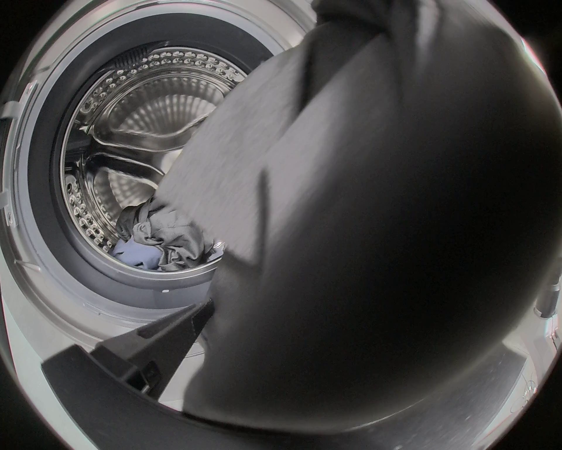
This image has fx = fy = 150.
Tell which is farther away: the surface at x=159, y=313 or the surface at x=168, y=121. -> the surface at x=168, y=121
dist the surface at x=176, y=299 to the surface at x=149, y=298, in millimeters? -> 33 millimeters
Which would the camera see as farther away: the surface at x=149, y=298 or the surface at x=143, y=262? -> the surface at x=143, y=262
How far does the surface at x=176, y=299 lie from the point of view of this shot, in millimeters? -> 146 millimeters
Could you tell me how far apart the surface at x=168, y=121 and the surface at x=143, y=262 really are, in millimeters? -> 318 millimeters
Compute the depth of the surface at x=160, y=268 in camera coordinates. Measure in millimeters. -> 193 millimeters
